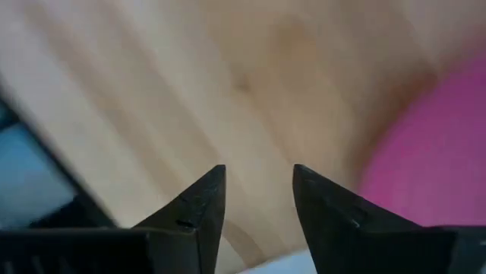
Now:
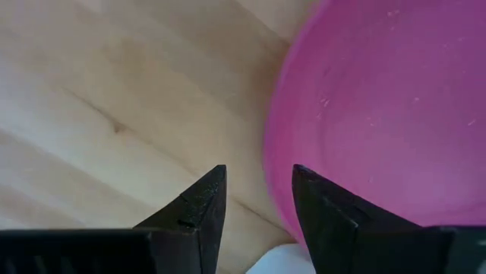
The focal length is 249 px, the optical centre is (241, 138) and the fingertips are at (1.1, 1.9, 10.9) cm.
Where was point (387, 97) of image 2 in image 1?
out of view
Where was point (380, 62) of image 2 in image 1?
out of view
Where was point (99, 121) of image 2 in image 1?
[229, 75]
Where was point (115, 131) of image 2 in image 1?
[238, 87]
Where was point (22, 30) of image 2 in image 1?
out of view
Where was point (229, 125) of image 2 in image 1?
[341, 120]
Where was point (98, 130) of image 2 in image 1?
[225, 83]
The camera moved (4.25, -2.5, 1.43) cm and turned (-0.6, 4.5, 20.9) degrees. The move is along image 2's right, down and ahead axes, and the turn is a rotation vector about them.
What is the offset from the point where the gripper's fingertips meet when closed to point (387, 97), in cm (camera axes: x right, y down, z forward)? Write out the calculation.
Same point in image 1: out of view, so can't triangulate
Depth by eye ≈ 12.8 cm
Right of the camera = (x − centre x) × depth ÷ focal length = (387 − 241) × 12.8 ÷ 249 = 7.5 cm
Down from the camera = (y − centre y) × depth ÷ focal length = (97 − 138) × 12.8 ÷ 249 = -2.1 cm
From the fingertips = (right, down, depth) − fingertips = (7.5, -2.1, 12.8) − (1.1, 1.9, 10.9) = (6.4, -4.0, 1.9) cm
Would the fingertips close on that exact spot? no
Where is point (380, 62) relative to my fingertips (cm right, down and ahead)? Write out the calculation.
Same point in image 1: out of view, so can't triangulate
Depth by eye ≈ 12.1 cm
Right of the camera = (x − centre x) × depth ÷ focal length = (380 − 241) × 12.1 ÷ 249 = 6.8 cm
Down from the camera = (y − centre y) × depth ÷ focal length = (62 − 138) × 12.1 ÷ 249 = -3.7 cm
From the fingertips = (right, down, depth) − fingertips = (6.8, -3.7, 12.1) − (1.1, 1.9, 10.9) = (5.7, -5.6, 1.2) cm
Would the fingertips close on that exact spot? no
